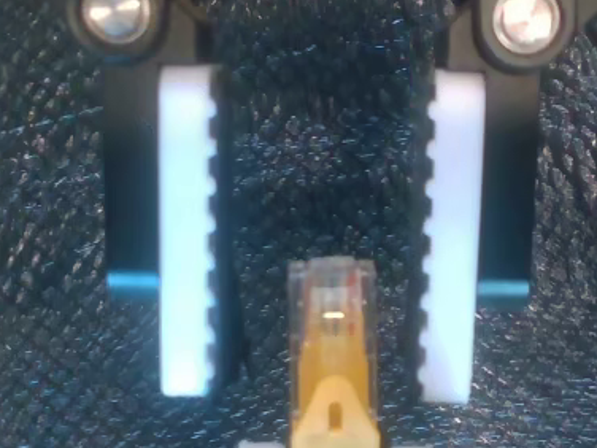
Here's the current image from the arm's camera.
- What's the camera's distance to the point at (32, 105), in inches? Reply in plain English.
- The point at (32, 105) is at a depth of 19 inches.
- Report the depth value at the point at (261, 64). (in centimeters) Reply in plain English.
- In this image, the depth of the point at (261, 64) is roughly 47 centimeters.
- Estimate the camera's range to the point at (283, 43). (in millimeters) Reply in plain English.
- Seen from the camera, the point at (283, 43) lies at a depth of 472 millimeters.
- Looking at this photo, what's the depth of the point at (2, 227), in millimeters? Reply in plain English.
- In this image, the depth of the point at (2, 227) is roughly 469 millimeters.
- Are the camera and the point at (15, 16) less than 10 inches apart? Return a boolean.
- False
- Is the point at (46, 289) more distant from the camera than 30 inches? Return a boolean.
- False
